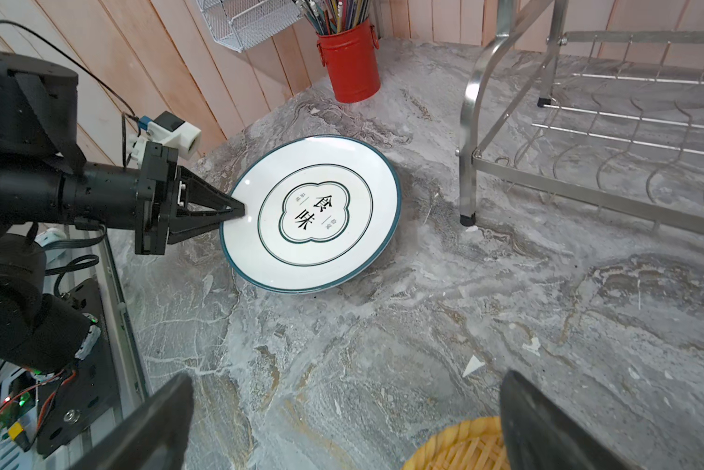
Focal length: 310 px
Input: How far left or right of the fingertips is the yellow woven plate near (452, 466)? Roughly is fine. Reply in plain English.
Output: To be in line with the yellow woven plate near (452, 466), the fingertips should slide 0.07 m to the right.
Input: Which way in the onboard image, up or down, gets the tool pointing at the yellow woven plate near (452, 466)? Reply in plain English.
Output: Going by the hand-eye camera, the hand must shift toward the yellow woven plate near (452, 466) down.
Input: How far must the end effector move forward until its tips are level with the yellow woven plate near (452, 466)? Roughly is fine. Reply in plain English.
Output: The remaining forward travel before the fingers are even with the yellow woven plate near (452, 466) is 0.05 m.
